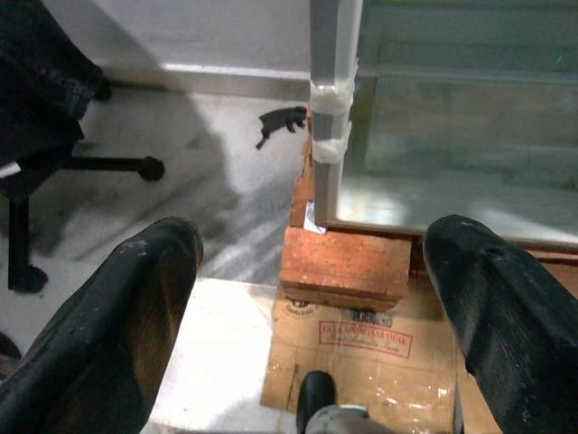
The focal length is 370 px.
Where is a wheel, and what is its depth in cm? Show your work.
Pixel: (151, 172)
Opposite edges: (147, 181), (156, 159)
Span in the image = √((156 − 147)² + (181 − 159)²) = 24 px
Actual span ≈ 5.7 cm
Distance = focal length × actual span / span in the image = 370 × 5.7 / 24 = 87.9 cm
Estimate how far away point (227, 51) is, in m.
0.84
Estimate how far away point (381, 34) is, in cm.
46.7
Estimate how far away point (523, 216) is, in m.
0.53
